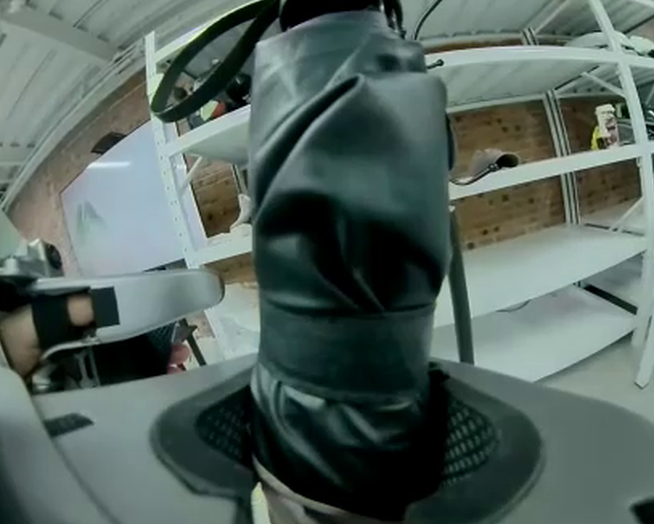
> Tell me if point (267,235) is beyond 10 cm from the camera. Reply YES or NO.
NO.
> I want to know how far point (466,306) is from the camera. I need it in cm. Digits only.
60.1
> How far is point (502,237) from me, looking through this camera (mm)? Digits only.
1281
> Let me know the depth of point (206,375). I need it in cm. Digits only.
8.5
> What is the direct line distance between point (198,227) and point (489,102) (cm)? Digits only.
166.8
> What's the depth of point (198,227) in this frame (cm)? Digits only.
102.3
